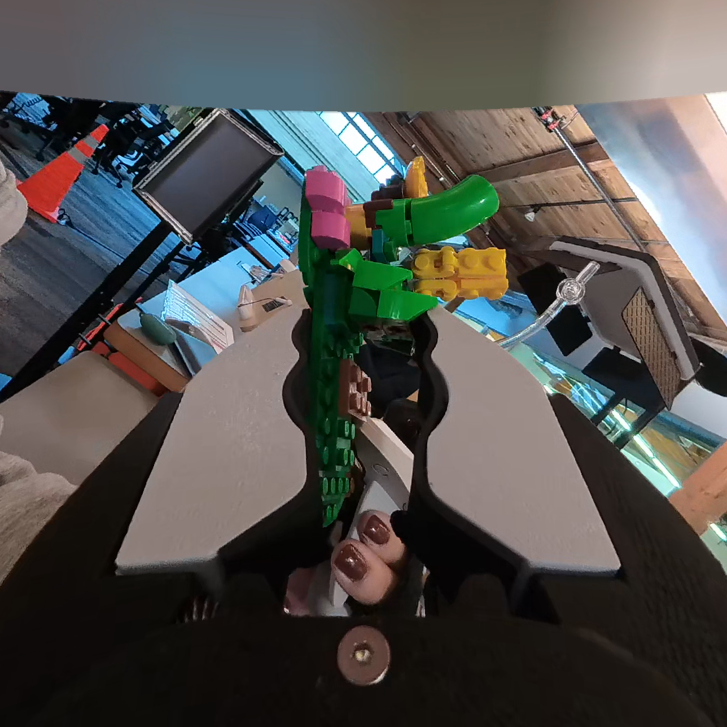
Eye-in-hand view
<question>Tell me whether the spot at pixel (704, 470) is closer to the camera than the spot at pixel (407, 208).</question>
<answer>No</answer>
<question>From this vantage point, how far off is the spot at pixel (589, 188) in centimetres? Just the number.</question>
<answer>441.4</answer>
<question>How far away does the spot at pixel (445, 357) sit from the point where this was shot in centimetres? Just the number.</question>
<answer>10.4</answer>
<question>Which object lies further away from the lens, the spot at pixel (241, 464) or the spot at pixel (141, 195)?</question>
<answer>spot at pixel (141, 195)</answer>
<question>Distance of the spot at pixel (228, 686) from the lens in centimetres? Just the number.</question>
<answer>4.9</answer>
<question>What is the direct line distance between the spot at pixel (445, 357) and the spot at pixel (241, 464) in centimetres? Just the number.</question>
<answer>5.0</answer>
